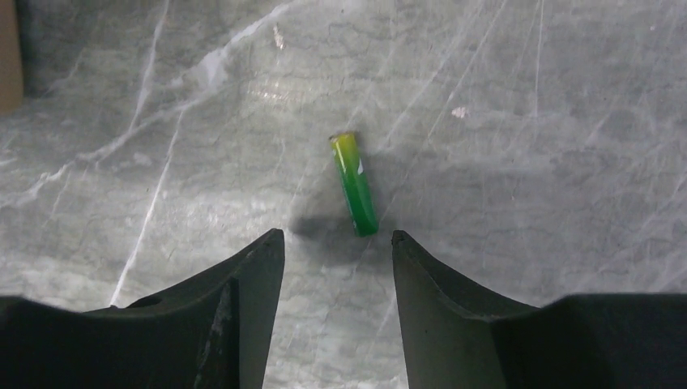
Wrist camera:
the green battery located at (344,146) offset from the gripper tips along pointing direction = 21 mm.
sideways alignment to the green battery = Right by 4 mm.
